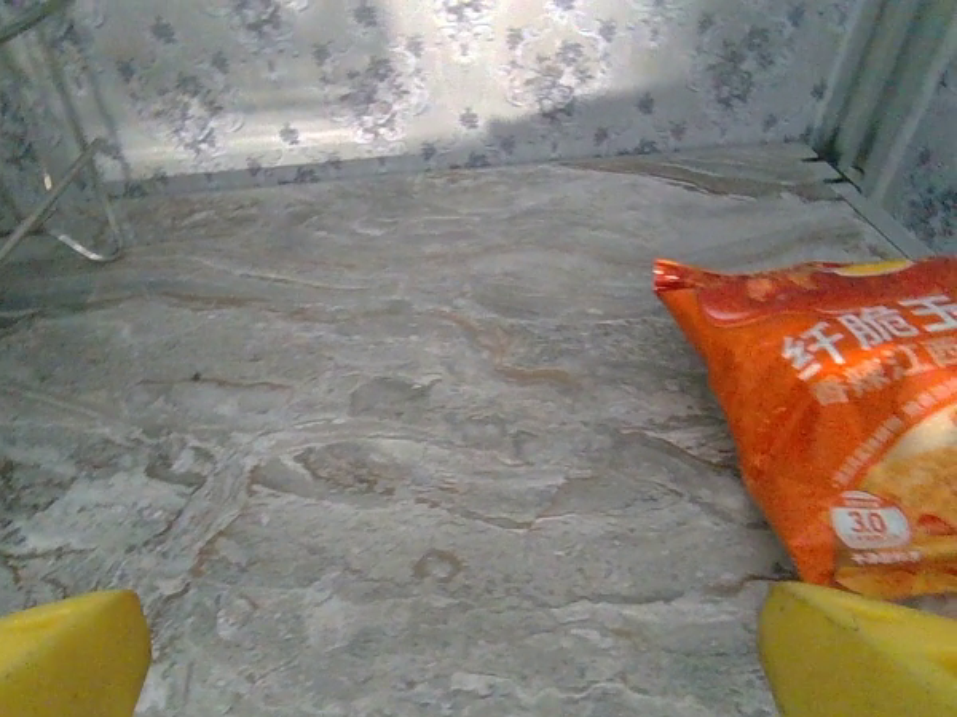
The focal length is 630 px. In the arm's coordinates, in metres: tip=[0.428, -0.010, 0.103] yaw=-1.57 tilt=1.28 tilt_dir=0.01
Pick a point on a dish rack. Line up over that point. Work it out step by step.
Dish rack: pixel (29, 222)
Spot straight below the gripper: below the picture
Gap right in the picture ≈ -0.160 m
Gap up in the picture ≈ 0.172 m
Picture right, in the arm's axes = (cos(yaw), sin(yaw)) = (cos(-1.57), sin(-1.57)) = (0.001, -1.000)
Picture up, in the arm's axes = (-sin(yaw), cos(yaw)) = (1.000, 0.001)
Move = gap right × picture right + gap up × picture up = -0.160 × (0.001, -1.000) + 0.172 × (1.000, 0.001) = (0.172, 0.160) m
New position = tip + move = (0.428, -0.010) + (0.172, 0.160) = (0.600, 0.150) m
Length of the move = √(0.172² + 0.160²) = 0.235 m
Lined up already (within 0.02 m)? 0.235 ≥ 0.02, so no
